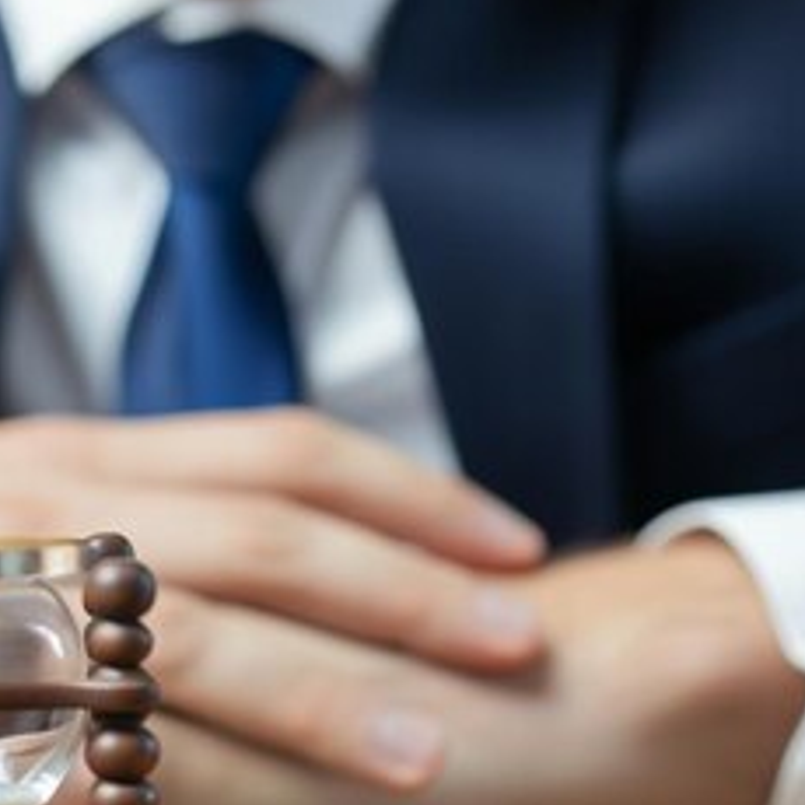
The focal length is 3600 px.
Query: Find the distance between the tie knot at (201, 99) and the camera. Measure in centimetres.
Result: 89.5 cm.
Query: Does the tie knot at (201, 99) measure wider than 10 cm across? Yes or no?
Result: No.
